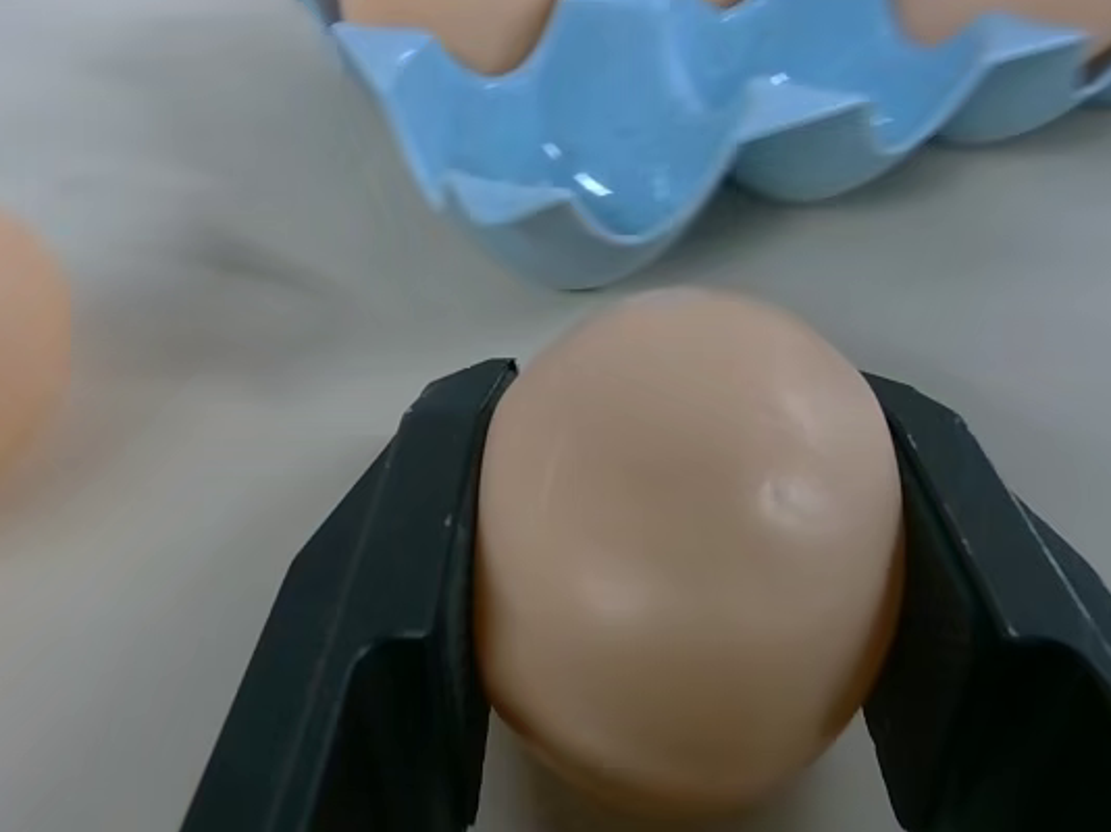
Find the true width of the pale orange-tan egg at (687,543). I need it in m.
About 0.035 meters across.

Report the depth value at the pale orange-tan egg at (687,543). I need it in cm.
Its depth is about 6.4 centimeters.

